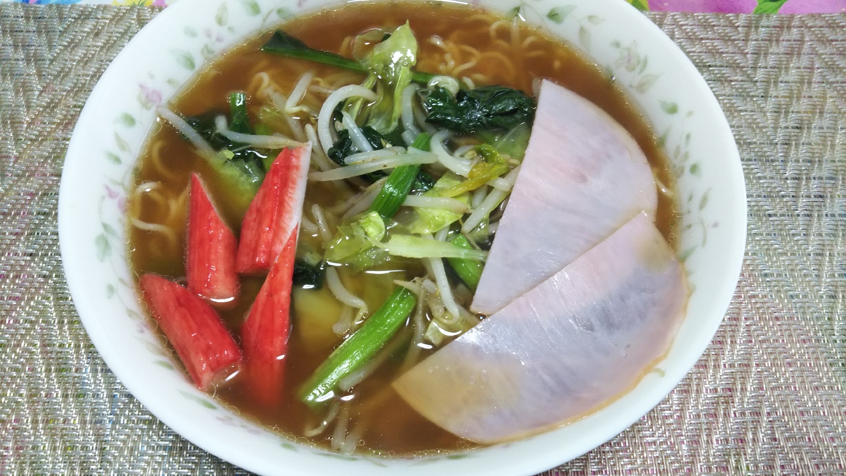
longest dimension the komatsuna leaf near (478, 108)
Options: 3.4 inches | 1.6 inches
1.6 inches

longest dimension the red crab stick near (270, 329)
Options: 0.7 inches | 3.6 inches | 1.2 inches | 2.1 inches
2.1 inches

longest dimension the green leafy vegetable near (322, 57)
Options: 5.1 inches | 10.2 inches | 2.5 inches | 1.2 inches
2.5 inches

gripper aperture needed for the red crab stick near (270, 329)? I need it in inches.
0.5 inches

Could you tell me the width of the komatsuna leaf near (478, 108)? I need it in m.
0.016 metres

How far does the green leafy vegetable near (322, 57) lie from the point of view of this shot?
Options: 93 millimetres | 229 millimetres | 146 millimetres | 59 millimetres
229 millimetres

